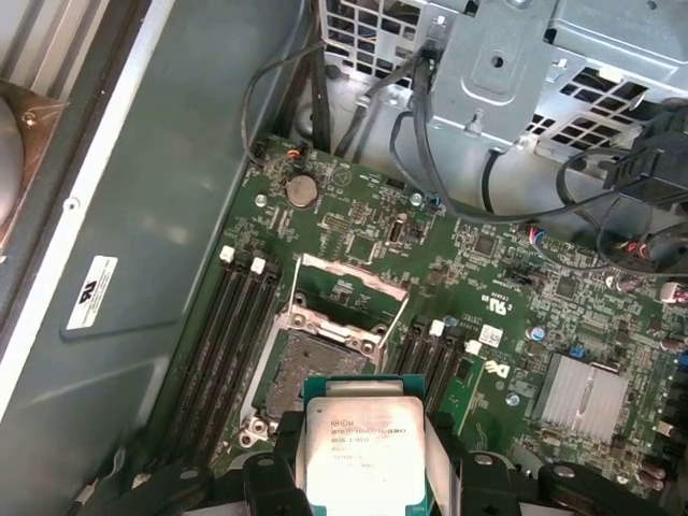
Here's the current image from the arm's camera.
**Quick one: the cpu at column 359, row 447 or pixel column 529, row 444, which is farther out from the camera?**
pixel column 529, row 444

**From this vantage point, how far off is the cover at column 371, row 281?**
27.3 cm

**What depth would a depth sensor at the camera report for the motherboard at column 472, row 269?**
27.3 cm

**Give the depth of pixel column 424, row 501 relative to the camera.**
15.2 cm

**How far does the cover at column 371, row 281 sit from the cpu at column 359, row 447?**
13.7 cm

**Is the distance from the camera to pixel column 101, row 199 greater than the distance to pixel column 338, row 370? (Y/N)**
N

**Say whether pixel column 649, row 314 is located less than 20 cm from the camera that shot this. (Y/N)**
N

